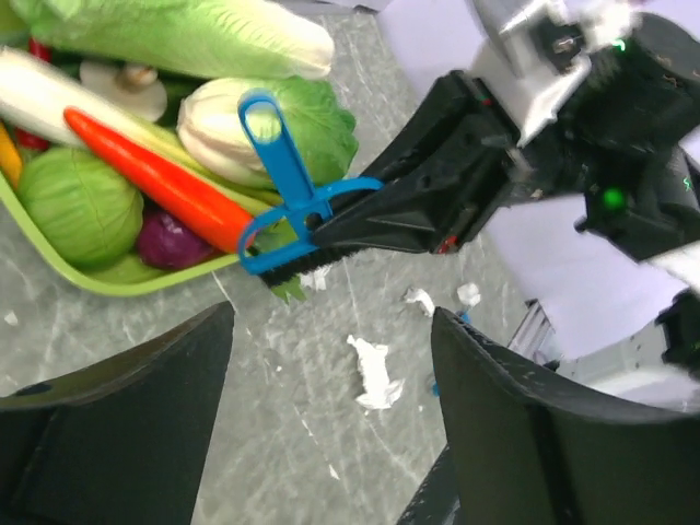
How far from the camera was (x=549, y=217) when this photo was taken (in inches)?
33.98

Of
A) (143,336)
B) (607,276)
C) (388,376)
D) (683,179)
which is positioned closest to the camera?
(683,179)

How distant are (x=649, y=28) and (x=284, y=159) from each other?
20.2 centimetres

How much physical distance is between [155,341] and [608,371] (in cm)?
62.4

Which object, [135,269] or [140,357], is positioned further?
[135,269]

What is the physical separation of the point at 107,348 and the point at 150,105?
0.799 feet

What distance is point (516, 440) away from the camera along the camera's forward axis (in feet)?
0.24

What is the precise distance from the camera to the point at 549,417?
0.06m

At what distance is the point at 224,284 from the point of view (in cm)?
48.3

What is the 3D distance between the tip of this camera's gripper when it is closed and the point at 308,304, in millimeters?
405

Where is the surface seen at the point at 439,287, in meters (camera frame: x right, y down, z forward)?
(0.156, 0.038, 0.741)

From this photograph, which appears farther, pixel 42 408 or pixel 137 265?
pixel 137 265

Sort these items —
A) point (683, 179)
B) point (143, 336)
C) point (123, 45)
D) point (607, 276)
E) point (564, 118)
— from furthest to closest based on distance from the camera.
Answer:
point (607, 276), point (143, 336), point (123, 45), point (683, 179), point (564, 118)

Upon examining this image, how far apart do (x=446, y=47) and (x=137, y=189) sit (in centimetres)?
71.5

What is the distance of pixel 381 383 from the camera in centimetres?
57.8

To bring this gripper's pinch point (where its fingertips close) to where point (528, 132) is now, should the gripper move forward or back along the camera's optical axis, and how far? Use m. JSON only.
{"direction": "forward", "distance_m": 0.073}

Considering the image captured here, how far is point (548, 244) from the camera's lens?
0.89 m

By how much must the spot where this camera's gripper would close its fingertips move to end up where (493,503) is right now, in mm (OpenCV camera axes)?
(36, 31, -63)

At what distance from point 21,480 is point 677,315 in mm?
594

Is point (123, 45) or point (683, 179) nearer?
point (683, 179)

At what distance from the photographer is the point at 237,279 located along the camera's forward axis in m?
0.49

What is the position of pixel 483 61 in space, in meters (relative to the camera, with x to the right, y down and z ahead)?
(0.075, -0.112, 0.235)

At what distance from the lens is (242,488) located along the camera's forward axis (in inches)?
16.93

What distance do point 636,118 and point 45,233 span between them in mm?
403

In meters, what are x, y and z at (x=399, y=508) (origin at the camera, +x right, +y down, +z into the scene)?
(0.066, 0.314, 0.550)

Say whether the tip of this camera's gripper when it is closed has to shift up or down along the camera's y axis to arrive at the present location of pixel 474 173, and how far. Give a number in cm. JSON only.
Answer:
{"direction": "up", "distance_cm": 6.8}

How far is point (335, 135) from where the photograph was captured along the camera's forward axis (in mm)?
436
